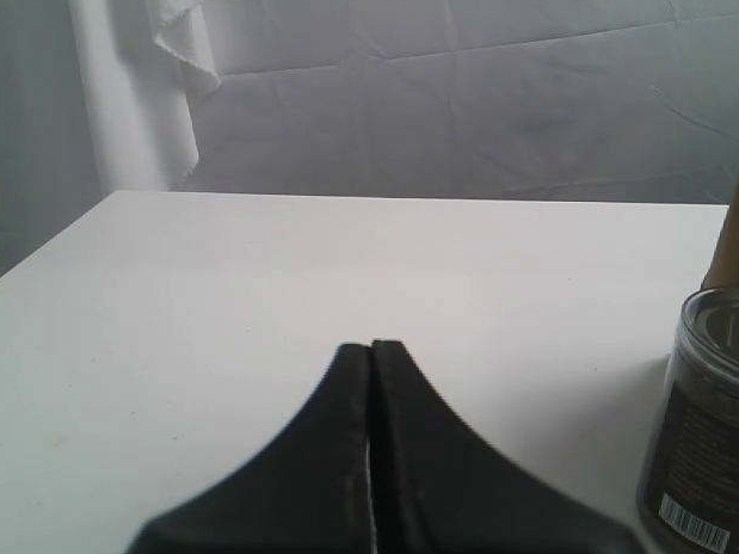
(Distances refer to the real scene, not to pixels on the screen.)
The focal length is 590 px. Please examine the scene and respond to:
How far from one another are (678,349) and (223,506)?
0.262 m

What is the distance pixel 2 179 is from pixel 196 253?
1.827 feet

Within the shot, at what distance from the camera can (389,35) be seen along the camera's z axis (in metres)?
0.849

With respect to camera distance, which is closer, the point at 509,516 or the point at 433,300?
the point at 509,516

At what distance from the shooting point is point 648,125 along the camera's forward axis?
2.974ft

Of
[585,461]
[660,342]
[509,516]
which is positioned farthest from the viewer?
[660,342]

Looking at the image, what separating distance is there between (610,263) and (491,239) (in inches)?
4.30

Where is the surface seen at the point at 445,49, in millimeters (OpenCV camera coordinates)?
(113, -335, 857)

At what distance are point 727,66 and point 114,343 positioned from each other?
89.6 cm

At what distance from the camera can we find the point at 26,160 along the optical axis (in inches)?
35.75

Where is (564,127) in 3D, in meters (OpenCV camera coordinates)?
(0.302, -0.233, 0.910)

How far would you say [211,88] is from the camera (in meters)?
0.877

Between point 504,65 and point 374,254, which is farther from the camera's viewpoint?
point 504,65

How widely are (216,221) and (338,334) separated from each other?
0.818 feet

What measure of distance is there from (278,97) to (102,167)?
0.277 metres

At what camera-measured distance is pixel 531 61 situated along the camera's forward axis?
0.862 metres

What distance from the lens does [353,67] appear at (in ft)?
2.859

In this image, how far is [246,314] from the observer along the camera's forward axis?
1.577 feet

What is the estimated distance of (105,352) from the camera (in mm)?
444

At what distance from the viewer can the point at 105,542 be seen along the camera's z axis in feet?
1.028

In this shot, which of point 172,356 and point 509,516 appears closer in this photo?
point 509,516

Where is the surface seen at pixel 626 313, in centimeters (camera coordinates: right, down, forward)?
(19.8, 2.8, 46.1)

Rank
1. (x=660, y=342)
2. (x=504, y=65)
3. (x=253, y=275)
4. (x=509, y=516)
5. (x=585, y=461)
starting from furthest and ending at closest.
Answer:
(x=504, y=65)
(x=253, y=275)
(x=660, y=342)
(x=585, y=461)
(x=509, y=516)
